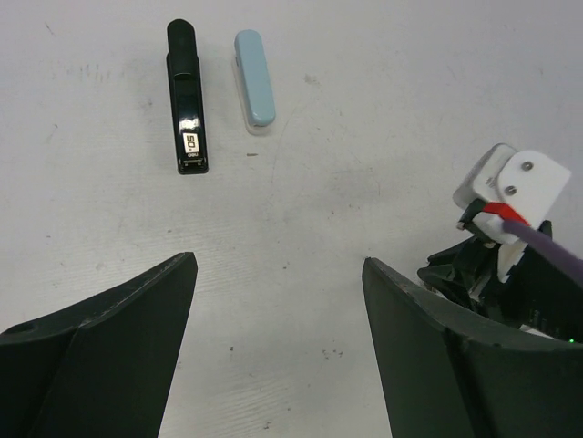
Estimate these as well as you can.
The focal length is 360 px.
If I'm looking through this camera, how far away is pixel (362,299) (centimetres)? 39.5
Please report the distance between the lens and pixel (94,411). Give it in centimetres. 7.7
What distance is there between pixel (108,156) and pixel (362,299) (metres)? 0.309
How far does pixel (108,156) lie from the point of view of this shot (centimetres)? 36.9
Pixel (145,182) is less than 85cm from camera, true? yes
